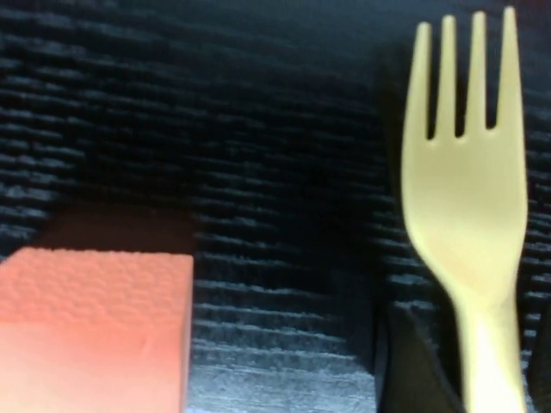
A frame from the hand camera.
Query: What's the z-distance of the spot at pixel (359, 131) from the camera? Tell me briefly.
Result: The spot at pixel (359, 131) is at a depth of 11.6 centimeters.
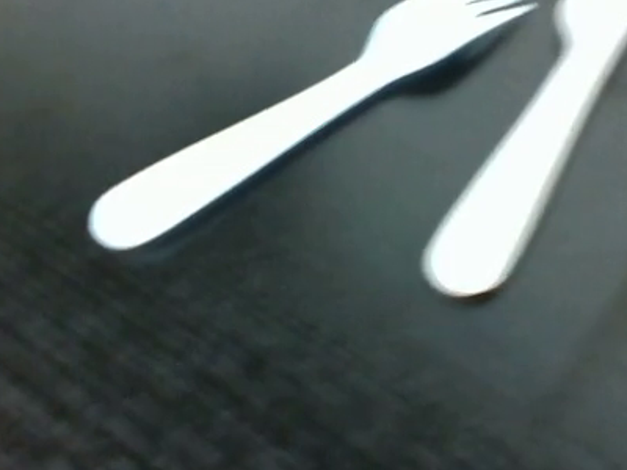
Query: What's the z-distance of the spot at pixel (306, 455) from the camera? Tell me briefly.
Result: The spot at pixel (306, 455) is at a depth of 25.4 centimeters.
